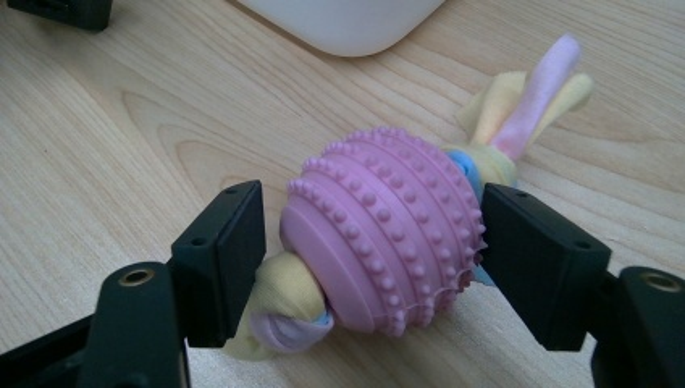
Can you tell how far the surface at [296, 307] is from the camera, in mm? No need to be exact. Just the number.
76
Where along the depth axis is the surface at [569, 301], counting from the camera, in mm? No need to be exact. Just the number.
68
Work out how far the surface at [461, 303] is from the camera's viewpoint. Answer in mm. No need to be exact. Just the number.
123
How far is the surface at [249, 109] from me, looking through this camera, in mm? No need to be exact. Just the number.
161
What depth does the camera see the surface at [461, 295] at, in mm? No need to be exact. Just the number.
124
